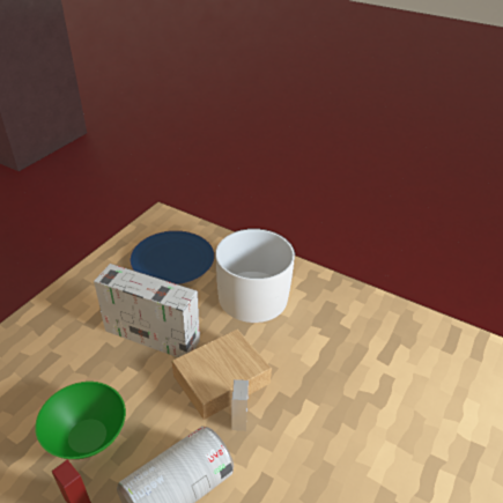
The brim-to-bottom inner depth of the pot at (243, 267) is 9 cm.
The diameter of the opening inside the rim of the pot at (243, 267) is 12 cm.
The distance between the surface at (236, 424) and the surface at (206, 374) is 8 cm.
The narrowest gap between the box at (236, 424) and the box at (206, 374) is 1 cm.
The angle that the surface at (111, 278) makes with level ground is 0 deg.
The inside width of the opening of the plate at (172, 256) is 14 cm.
